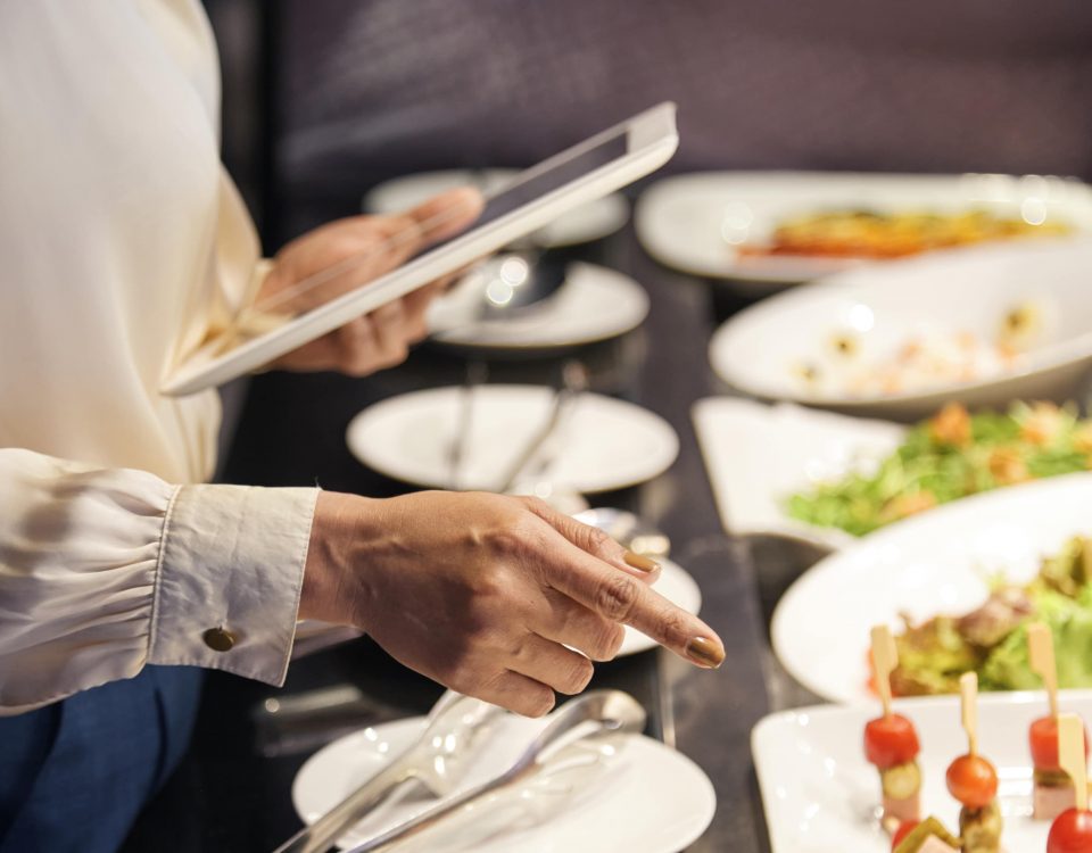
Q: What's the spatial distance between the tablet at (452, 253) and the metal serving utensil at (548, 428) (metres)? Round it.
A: About 0.34m apart.
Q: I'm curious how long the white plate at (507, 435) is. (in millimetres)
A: I'd guess 207mm.
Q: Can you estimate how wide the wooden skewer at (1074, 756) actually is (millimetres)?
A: Something like 10mm.
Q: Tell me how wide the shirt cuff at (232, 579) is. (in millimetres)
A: It measures about 72mm.
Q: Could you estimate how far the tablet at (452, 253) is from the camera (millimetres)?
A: Looks like 899mm.
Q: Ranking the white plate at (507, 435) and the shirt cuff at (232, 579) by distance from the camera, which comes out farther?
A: Probably the white plate.
